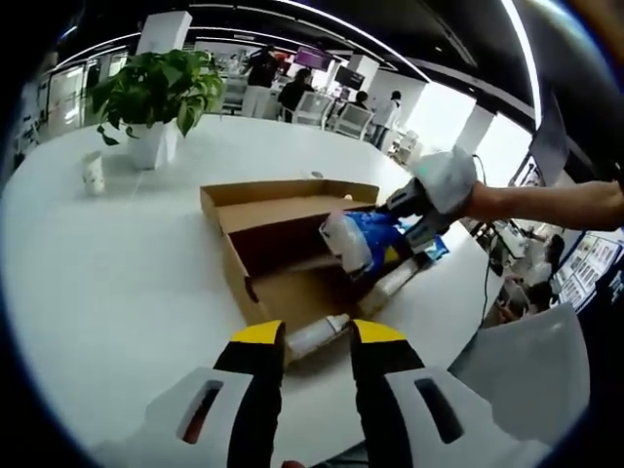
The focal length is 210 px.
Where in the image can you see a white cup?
(93, 171)

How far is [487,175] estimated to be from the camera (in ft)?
11.191

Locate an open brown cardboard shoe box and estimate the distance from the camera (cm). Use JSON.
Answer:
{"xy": [255, 256], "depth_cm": 28.7}

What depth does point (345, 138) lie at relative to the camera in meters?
1.138

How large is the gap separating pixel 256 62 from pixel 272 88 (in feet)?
1.907

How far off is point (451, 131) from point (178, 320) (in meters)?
5.817

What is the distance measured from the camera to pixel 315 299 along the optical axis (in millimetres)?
295

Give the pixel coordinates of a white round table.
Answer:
[97,283]

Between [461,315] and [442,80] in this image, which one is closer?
[461,315]

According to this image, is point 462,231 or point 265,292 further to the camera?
point 462,231

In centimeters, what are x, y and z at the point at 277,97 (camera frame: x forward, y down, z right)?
(249.2, -195.4, -61.1)

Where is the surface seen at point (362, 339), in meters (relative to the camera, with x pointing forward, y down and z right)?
(0.092, 0.054, 0.021)

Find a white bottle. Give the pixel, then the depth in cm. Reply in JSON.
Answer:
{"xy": [317, 334], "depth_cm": 22.8}

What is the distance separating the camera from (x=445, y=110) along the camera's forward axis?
3.966m

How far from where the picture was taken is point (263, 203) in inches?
15.02

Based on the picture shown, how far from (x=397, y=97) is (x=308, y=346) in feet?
13.479

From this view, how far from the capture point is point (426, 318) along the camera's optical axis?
33.9 cm

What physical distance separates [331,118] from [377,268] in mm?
3448

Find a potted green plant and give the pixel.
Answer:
(156,93)

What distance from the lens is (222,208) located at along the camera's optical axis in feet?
1.101

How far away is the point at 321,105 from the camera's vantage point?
249.7cm

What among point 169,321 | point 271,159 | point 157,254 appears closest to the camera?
point 169,321
